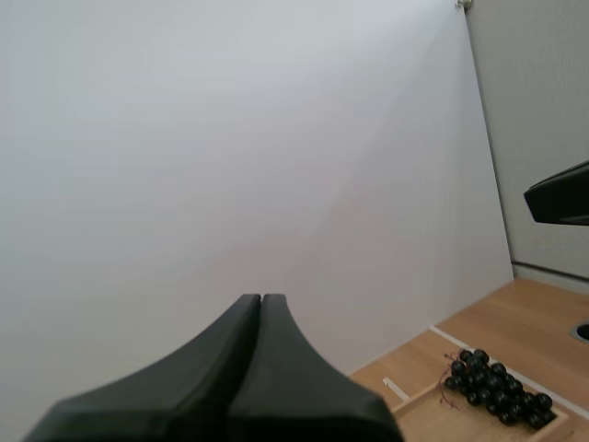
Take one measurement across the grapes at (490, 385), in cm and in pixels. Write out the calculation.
Actual size ~ 17.1 cm
Opposite edges: (445, 356), (546, 423)
Apparent size = sqrt((546 - 445)**2 + (423 - 356)**2) = 121 px
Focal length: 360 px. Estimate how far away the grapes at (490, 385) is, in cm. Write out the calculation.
Distance = focal length * actual size / apparent size = 360 * 17.1 / 121 = 50.9 cm
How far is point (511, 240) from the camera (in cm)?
82.1
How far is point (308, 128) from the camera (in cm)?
60.9
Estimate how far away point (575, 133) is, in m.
0.620
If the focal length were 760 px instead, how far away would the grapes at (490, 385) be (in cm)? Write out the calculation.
Distance = focal length * actual size / apparent size = 760 * 17.1 / 121 = 107.4 cm
